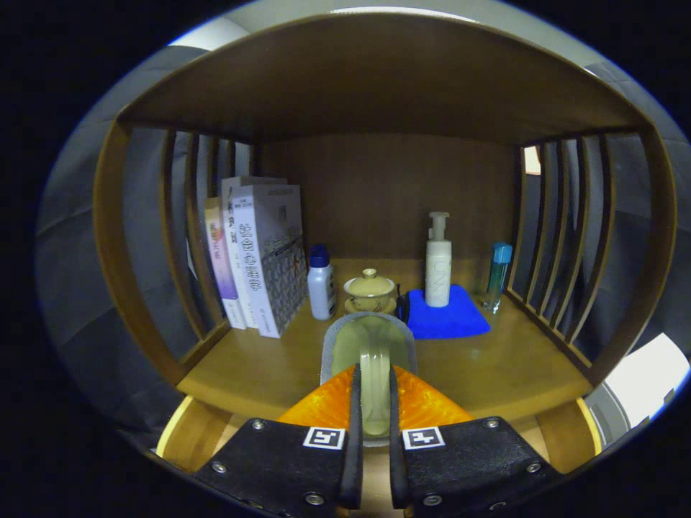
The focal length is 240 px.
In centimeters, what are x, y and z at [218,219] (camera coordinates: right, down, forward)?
(-17.9, -6.4, 29.2)

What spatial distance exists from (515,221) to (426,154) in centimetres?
23.3

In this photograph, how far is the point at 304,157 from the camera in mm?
413

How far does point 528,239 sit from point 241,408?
54.2 cm

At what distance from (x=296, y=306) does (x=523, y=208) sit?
0.47 meters

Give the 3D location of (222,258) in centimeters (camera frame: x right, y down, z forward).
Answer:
(-17.9, -0.2, 31.1)

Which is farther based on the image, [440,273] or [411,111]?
[440,273]

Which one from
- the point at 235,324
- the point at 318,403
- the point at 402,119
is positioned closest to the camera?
the point at 318,403

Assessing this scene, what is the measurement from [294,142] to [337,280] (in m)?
0.33

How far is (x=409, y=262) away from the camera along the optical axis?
451 millimetres

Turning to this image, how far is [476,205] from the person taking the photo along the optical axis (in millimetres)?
393

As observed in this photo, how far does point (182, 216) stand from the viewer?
0.25m

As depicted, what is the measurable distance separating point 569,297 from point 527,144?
1.040ft

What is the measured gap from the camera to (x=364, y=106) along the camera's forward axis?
24.9 cm

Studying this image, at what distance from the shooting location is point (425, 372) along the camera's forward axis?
9.47 inches

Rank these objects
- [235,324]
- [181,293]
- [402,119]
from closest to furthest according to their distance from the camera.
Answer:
[181,293] < [402,119] < [235,324]

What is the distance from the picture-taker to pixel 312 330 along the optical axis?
1.143 feet

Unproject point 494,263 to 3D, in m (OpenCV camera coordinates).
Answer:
(0.247, 0.007, 0.339)

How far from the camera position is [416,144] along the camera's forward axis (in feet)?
1.23

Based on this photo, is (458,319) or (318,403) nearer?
(318,403)

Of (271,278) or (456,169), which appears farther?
(456,169)

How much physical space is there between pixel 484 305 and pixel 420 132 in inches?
15.15

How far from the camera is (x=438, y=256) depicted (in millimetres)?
355
